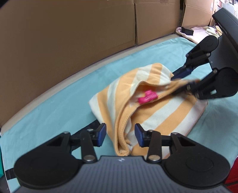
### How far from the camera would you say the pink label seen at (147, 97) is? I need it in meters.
0.187

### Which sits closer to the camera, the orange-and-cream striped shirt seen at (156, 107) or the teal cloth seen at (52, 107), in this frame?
orange-and-cream striped shirt

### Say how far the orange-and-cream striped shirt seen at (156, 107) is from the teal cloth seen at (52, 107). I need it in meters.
0.266

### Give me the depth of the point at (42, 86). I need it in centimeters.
29.3

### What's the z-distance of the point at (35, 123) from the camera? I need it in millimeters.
235

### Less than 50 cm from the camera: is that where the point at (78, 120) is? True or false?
True

